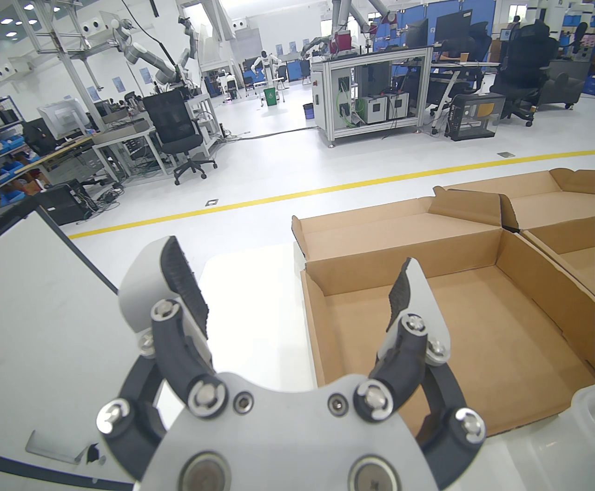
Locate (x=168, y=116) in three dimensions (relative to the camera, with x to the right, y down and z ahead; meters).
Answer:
(-1.499, -1.634, 2.664)

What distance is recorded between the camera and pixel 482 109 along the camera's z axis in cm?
234.4

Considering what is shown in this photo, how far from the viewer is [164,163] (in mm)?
3352

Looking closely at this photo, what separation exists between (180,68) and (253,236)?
3.203 meters

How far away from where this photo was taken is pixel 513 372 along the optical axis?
0.232m

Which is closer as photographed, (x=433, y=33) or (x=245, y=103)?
(x=433, y=33)

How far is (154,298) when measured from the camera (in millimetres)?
85

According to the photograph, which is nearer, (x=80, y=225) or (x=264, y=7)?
(x=80, y=225)

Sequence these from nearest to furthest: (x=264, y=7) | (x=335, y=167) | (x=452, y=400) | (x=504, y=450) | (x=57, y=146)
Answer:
(x=452, y=400) → (x=504, y=450) → (x=335, y=167) → (x=57, y=146) → (x=264, y=7)

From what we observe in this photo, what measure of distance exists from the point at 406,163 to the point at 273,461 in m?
2.666

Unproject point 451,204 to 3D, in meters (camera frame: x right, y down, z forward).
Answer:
(0.329, -0.090, 0.444)

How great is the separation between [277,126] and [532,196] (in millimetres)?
4243

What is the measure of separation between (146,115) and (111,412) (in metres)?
3.976

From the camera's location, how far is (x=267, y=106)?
5248 mm

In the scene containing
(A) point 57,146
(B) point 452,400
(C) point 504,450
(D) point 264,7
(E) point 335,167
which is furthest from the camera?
(D) point 264,7

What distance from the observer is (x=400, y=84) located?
2.994 m

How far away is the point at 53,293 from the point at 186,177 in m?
2.954

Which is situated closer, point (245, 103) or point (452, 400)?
point (452, 400)

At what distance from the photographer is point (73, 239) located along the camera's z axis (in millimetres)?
2210

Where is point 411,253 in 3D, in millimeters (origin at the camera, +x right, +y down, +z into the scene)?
(186, 8, 339)

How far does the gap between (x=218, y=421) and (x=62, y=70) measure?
5.250 m

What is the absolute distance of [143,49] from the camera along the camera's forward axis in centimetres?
242.4

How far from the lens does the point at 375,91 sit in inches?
112.17
